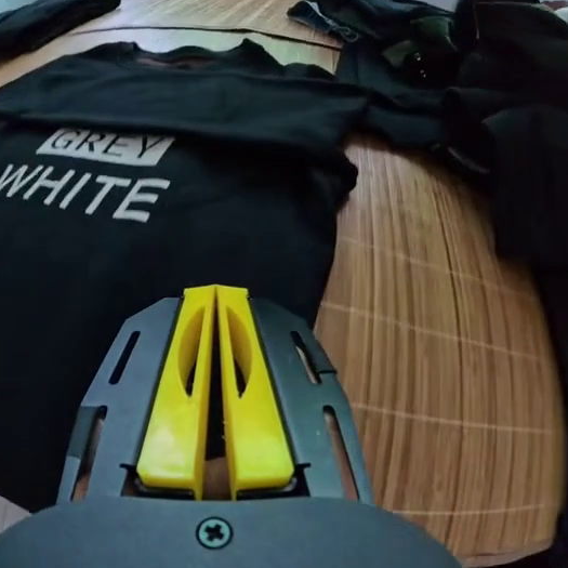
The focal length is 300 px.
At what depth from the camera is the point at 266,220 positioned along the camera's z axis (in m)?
0.27

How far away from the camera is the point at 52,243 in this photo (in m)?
0.22

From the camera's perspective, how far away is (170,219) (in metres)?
0.25

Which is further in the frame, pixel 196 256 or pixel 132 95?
pixel 132 95

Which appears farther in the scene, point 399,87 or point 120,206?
point 399,87

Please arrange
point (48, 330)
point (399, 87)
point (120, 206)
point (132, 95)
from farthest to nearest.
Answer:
point (399, 87)
point (132, 95)
point (120, 206)
point (48, 330)

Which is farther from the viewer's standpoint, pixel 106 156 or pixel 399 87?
pixel 399 87

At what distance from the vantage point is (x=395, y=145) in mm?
396

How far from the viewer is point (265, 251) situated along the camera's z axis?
9.80 inches

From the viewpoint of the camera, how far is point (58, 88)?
0.34m

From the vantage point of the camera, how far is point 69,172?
0.865 ft

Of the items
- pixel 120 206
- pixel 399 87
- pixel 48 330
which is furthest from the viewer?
pixel 399 87

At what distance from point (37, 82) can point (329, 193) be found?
531 mm

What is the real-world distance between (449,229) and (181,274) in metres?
0.30

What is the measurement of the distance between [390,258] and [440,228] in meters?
0.10

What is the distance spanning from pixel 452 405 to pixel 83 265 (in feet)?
1.09

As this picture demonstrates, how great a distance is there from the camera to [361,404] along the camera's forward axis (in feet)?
0.70

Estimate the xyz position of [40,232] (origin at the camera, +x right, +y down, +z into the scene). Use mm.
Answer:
(-227, -55, 221)

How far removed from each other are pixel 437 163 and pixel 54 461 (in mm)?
539

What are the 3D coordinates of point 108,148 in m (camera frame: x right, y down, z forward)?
(-0.195, -0.163, 0.290)

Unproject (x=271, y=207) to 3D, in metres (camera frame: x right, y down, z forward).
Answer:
(-0.011, -0.071, 0.274)

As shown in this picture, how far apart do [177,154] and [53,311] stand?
0.20 m

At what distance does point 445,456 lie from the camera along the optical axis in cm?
20.4
